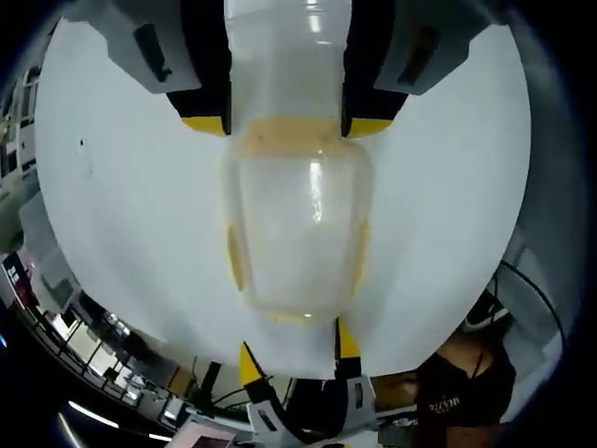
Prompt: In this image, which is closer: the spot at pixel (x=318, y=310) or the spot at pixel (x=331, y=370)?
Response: the spot at pixel (x=318, y=310)

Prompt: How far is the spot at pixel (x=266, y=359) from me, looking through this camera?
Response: 29.7 centimetres

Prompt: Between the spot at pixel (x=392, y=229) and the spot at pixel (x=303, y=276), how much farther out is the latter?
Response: 3.4 centimetres

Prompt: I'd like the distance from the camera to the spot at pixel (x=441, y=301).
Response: 18.3 centimetres

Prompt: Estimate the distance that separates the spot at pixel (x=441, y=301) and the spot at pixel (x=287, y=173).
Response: 24.4 centimetres

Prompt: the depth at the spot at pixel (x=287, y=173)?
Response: 14.2 centimetres

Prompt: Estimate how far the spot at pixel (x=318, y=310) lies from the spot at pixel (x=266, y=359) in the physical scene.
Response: 19.5 centimetres

